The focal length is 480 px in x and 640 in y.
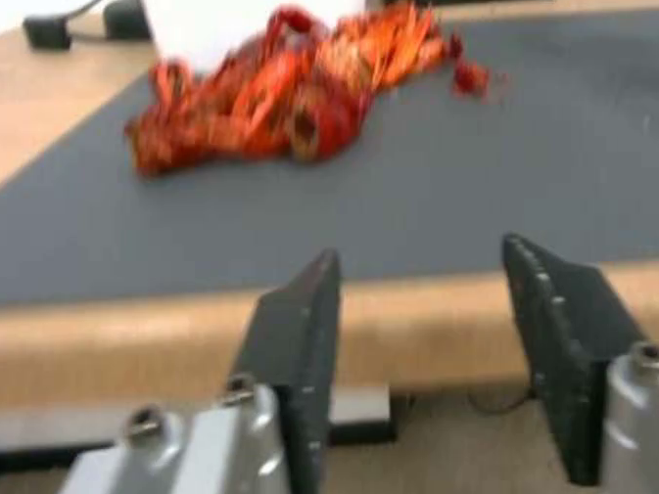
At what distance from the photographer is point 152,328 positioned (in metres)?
0.169

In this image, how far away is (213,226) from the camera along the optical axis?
0.213 metres

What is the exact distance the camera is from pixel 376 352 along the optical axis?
159mm

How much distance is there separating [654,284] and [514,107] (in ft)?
0.503

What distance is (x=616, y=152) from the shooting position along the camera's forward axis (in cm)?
22.6

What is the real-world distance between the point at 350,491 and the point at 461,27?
0.786m

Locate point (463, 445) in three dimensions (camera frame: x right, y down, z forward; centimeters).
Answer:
(30.6, 34.2, 105.4)

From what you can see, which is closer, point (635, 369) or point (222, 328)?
point (635, 369)

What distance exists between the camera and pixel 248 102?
9.90 inches

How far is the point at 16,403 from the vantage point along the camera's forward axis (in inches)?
7.13

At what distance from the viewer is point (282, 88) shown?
25.0 centimetres

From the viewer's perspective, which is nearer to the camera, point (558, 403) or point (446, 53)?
point (558, 403)

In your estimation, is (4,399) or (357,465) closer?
(4,399)

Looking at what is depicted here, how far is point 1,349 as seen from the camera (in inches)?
6.84

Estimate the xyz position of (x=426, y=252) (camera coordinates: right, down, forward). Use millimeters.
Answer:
(37, 2, 180)

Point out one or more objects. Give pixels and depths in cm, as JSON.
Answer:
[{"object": "mat", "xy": [599, 139], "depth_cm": 23.8}]

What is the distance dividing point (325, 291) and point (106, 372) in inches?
3.93

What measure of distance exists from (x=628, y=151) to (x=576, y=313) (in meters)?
0.179
